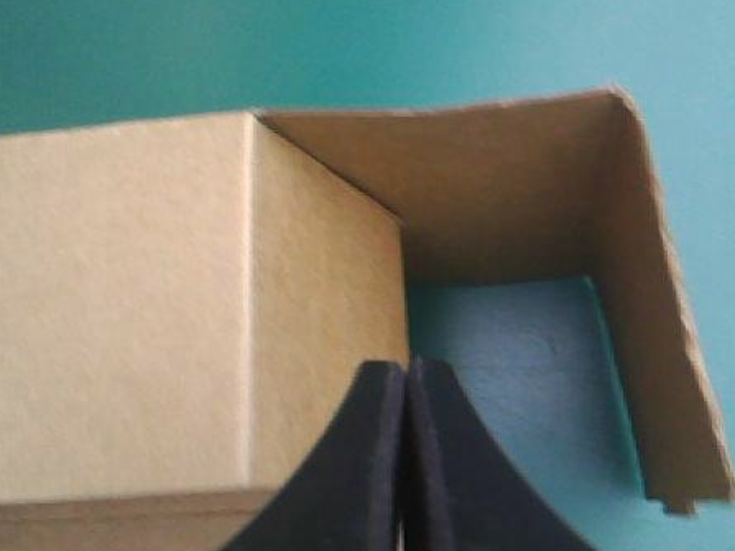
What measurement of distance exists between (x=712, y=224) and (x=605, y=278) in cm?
7.8

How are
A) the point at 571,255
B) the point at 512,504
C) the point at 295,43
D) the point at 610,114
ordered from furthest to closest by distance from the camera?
the point at 295,43
the point at 571,255
the point at 610,114
the point at 512,504

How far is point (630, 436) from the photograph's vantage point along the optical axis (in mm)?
363

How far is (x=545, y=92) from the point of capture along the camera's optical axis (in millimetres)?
407

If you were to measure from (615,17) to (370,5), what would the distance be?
0.130 m

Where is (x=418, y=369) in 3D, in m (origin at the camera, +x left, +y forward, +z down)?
(-0.007, 0.115, 0.013)

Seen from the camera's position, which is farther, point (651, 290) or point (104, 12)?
point (104, 12)

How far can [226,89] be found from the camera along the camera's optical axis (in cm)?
43.5

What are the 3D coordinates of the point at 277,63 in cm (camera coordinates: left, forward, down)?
(4.9, 43.5, -11.5)

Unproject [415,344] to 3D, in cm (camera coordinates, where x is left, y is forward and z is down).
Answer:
(-2.3, 38.8, 3.3)

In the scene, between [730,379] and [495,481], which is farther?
[730,379]

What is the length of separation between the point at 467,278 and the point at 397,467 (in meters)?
0.289

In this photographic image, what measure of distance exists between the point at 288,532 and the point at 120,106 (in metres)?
0.401

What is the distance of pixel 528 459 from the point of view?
0.368 metres

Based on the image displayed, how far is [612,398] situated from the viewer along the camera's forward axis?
36.8 cm

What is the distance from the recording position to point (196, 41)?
1.460ft

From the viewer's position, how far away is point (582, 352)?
1.227 ft

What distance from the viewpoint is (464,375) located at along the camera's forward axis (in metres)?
0.381

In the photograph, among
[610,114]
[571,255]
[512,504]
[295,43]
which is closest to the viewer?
[512,504]

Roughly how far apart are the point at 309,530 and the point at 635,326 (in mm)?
248

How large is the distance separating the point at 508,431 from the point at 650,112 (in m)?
0.171

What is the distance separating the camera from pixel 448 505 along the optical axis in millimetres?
83

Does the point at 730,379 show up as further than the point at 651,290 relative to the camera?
Yes
